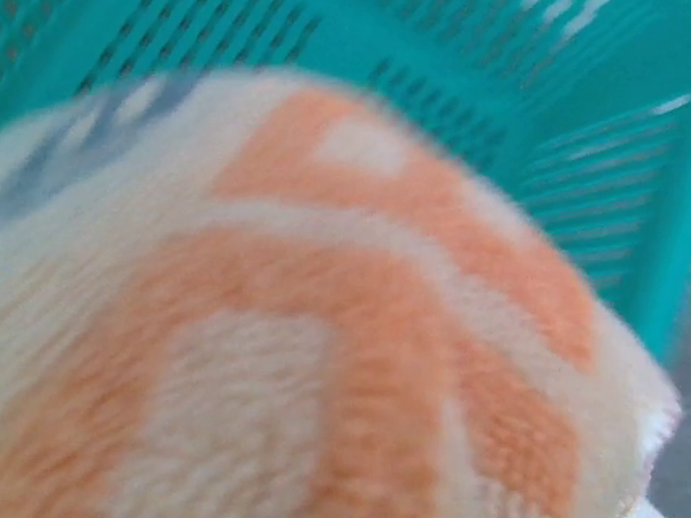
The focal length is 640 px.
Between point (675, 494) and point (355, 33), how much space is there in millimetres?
264

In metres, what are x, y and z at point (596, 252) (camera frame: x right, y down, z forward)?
(0.087, -0.002, 0.213)

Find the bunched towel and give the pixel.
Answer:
(291, 409)

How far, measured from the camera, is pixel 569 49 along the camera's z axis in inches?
10.26

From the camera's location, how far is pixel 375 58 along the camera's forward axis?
0.290 meters

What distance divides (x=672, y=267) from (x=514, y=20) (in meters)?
0.134

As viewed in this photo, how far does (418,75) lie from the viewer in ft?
0.957

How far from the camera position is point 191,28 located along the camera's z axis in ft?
0.900

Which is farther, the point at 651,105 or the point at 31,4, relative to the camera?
the point at 31,4

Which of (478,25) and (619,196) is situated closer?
(619,196)

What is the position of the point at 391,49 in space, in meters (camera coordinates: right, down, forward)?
(0.021, -0.096, 0.291)

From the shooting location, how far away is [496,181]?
0.948 feet

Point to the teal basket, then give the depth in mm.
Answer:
(535, 54), 272 mm

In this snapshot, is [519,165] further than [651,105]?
Yes

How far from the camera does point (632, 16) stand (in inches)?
9.26

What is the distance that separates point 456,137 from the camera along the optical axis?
0.290 metres

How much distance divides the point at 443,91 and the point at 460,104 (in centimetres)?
1.0

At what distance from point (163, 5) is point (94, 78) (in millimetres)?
43

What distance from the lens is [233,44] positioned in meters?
0.277
